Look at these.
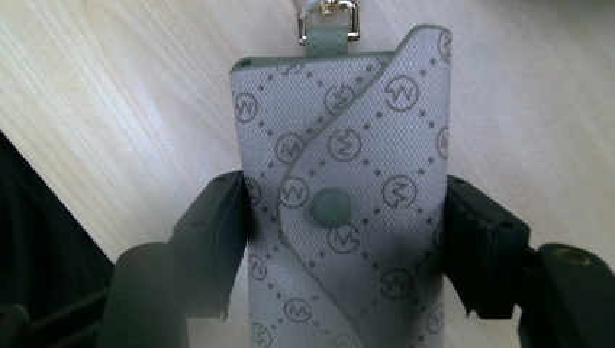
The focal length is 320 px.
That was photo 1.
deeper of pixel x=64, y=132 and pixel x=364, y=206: pixel x=64, y=132
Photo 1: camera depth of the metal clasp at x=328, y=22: 8.4 cm
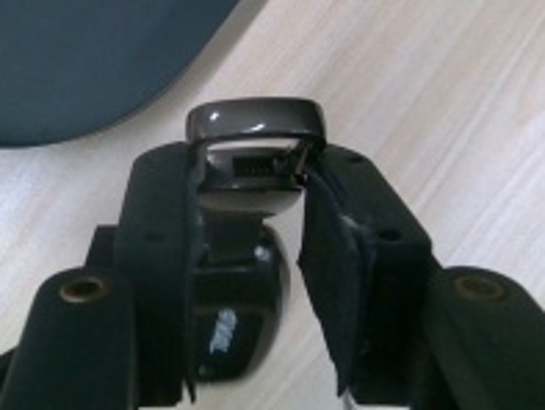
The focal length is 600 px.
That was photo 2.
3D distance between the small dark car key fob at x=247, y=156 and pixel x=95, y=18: 12.9 cm
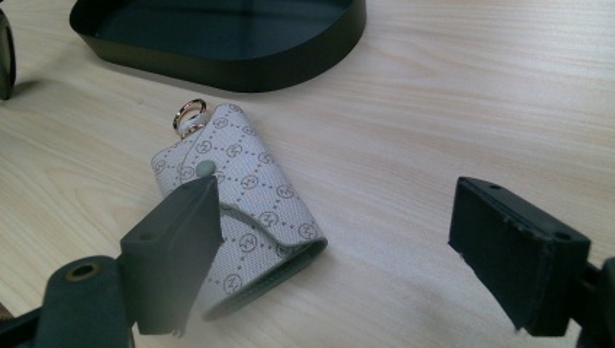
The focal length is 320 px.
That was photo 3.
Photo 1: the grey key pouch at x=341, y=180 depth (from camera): 7.6 cm
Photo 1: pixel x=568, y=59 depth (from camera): 9.9 cm
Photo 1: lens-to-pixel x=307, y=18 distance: 8.4 cm
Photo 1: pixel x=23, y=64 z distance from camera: 12.7 cm
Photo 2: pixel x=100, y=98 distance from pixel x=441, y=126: 12.4 cm
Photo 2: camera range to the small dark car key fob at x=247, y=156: 10.0 cm
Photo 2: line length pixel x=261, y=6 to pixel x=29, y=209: 10.9 cm
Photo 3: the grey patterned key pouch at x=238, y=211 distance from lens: 14.5 cm
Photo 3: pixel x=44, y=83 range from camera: 30.0 cm
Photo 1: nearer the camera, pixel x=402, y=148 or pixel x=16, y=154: pixel x=402, y=148
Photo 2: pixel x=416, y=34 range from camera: 22.2 cm
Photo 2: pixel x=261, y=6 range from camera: 21.0 cm
